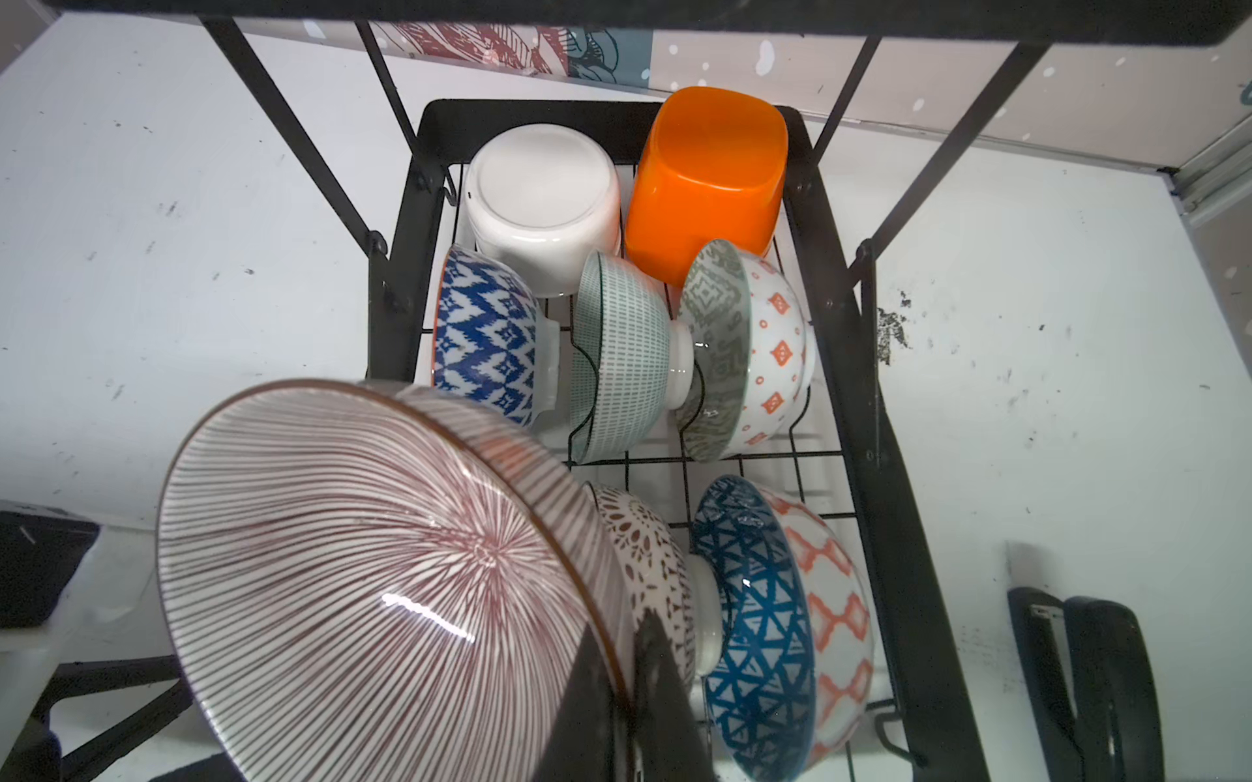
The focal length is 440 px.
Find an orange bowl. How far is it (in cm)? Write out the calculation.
Pixel: (715, 153)
Edge pixels: (637, 173), (779, 205)
Span in the image = √((779 − 637)² + (205 − 173)²) = 146 px
Real span ≈ 8.9 cm
Depth = focal length × real span / span in the image = 440 × 8.9 / 146 = 26.8 cm
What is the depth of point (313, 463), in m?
0.110
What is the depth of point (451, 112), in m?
0.336
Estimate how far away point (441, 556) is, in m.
0.132
